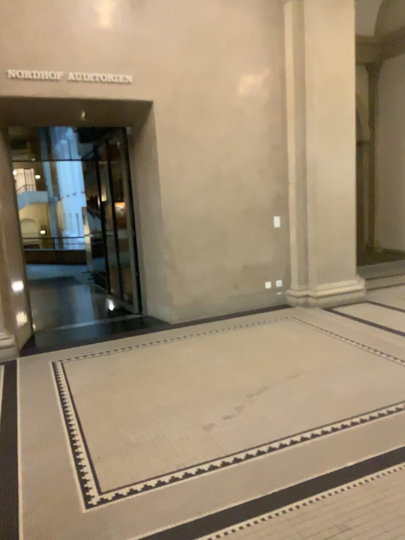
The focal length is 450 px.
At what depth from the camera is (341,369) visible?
3834 millimetres

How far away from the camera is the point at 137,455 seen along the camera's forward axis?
107 inches

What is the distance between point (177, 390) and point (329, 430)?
1268 millimetres

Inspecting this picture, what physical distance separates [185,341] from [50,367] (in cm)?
142

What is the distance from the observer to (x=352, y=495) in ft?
7.43

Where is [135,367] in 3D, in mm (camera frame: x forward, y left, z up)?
(4203, 628, -971)

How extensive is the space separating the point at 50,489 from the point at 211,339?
105 inches

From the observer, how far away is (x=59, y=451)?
2809 mm

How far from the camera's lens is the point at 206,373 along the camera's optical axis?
396 cm

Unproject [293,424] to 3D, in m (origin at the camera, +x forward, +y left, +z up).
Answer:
(3.00, -0.62, -1.08)

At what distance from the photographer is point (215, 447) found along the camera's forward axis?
277cm

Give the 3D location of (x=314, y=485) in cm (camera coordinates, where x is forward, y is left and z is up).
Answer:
(236, -60, -117)

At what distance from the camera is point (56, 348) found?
4941 millimetres

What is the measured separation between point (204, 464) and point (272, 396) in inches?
38.7

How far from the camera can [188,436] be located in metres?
2.92

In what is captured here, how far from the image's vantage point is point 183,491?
2373 mm
